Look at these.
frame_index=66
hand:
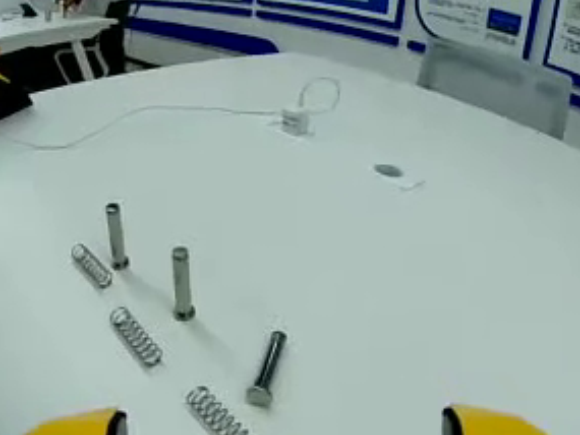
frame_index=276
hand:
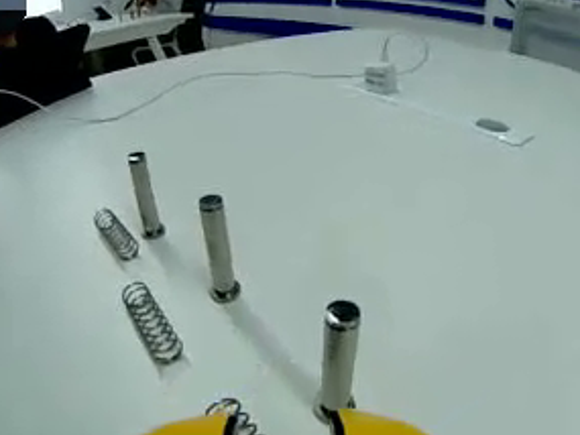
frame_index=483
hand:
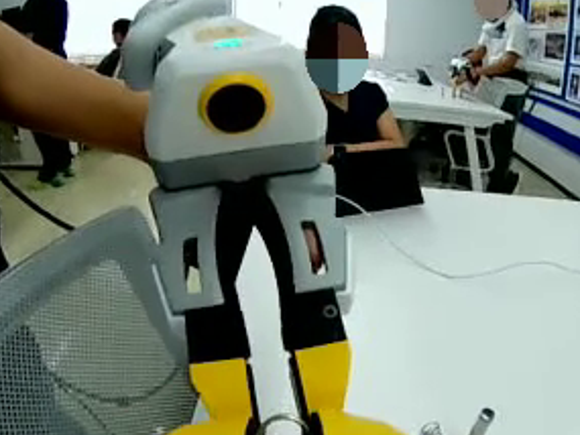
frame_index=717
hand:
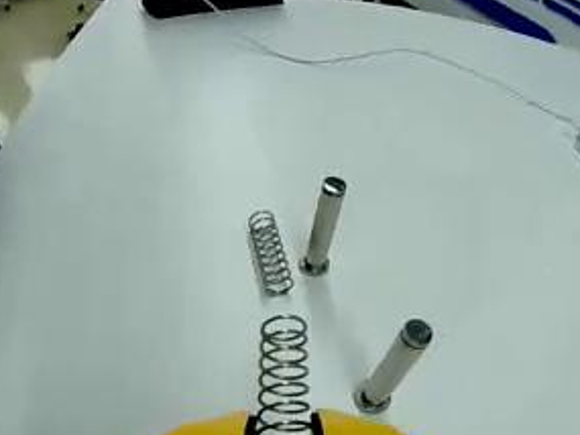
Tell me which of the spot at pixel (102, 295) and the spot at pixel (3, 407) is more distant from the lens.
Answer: The spot at pixel (102, 295).
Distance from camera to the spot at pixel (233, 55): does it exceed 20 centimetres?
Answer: Yep.
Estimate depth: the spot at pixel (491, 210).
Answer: 29.9 centimetres.
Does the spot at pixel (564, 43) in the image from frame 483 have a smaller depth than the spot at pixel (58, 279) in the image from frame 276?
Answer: Nope.
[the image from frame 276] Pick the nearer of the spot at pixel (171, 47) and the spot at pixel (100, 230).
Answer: The spot at pixel (100, 230).
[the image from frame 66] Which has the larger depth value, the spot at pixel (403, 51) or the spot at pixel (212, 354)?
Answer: The spot at pixel (403, 51).
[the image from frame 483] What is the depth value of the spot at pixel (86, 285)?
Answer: 30.7 centimetres.
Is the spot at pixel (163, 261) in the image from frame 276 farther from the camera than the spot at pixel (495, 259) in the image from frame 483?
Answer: Nope.
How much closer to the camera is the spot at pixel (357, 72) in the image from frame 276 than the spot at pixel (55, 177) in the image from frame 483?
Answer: 226.4 centimetres.
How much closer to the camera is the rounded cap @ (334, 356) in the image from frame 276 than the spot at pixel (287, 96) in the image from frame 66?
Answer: 69.7 centimetres.
